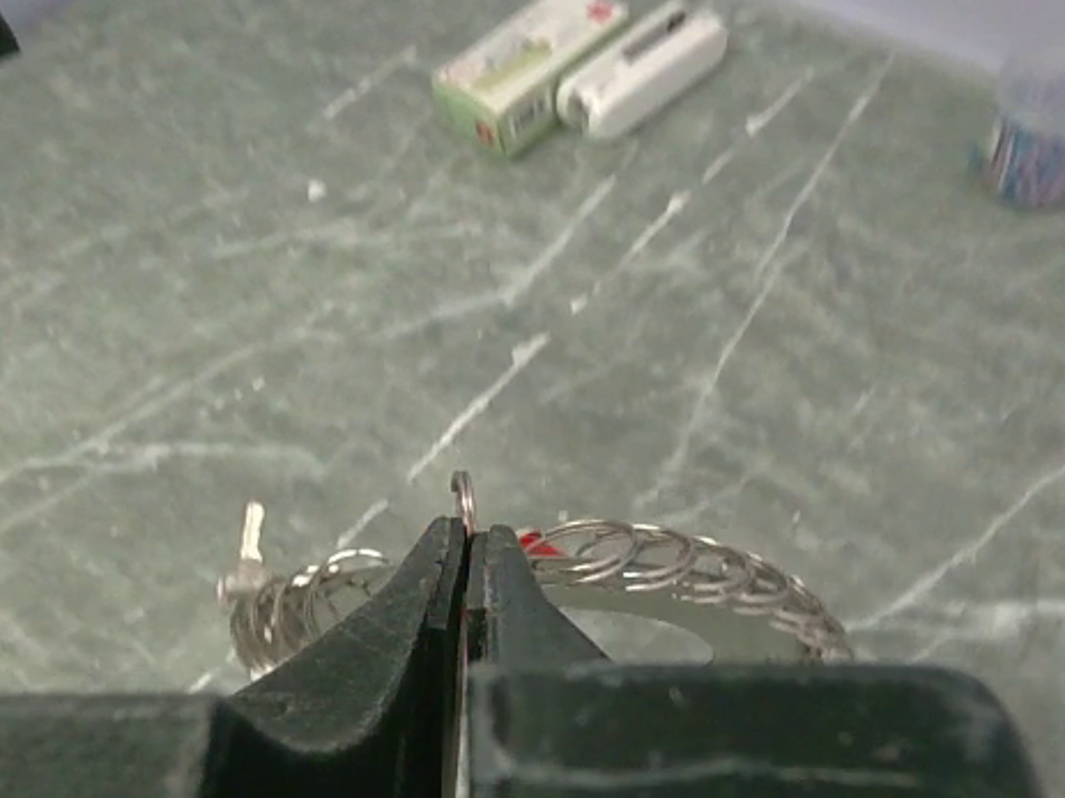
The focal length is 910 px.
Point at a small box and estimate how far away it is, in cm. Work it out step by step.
Location: (495, 93)
Edges: (456, 128), (625, 4)
Apparent span = sqrt((625 - 456)^2 + (128 - 4)^2) = 210 px
Real span ≈ 12.1 cm
Depth = focal length * real span / apparent span = 910 * 12.1 / 210 = 52.4 cm
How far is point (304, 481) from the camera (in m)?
0.421
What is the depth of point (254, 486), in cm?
42.3
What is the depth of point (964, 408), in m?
0.391
